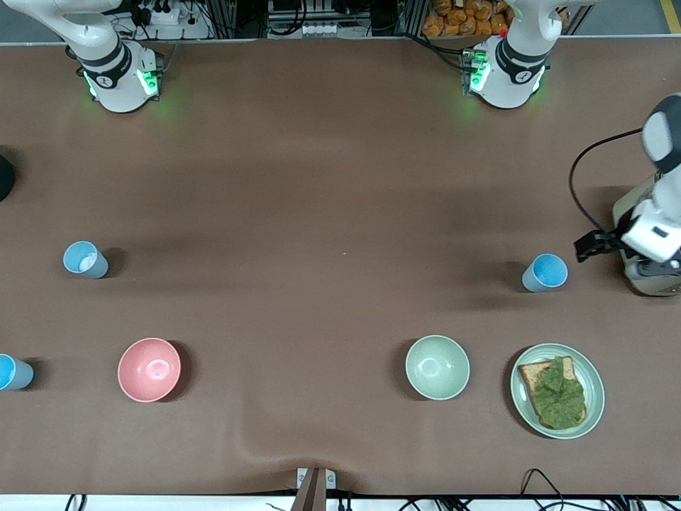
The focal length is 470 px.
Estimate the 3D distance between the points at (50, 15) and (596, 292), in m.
1.356
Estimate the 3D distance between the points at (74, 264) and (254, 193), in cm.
45.3
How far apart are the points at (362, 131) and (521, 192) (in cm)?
42.9
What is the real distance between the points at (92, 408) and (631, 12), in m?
2.977
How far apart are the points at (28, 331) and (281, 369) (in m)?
0.594
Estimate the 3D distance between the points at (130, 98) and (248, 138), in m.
0.337
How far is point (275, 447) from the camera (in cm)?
96.8
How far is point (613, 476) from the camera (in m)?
0.942
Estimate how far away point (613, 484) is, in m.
0.940
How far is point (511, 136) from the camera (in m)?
1.226
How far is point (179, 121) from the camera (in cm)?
126.2
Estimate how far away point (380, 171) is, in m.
1.201
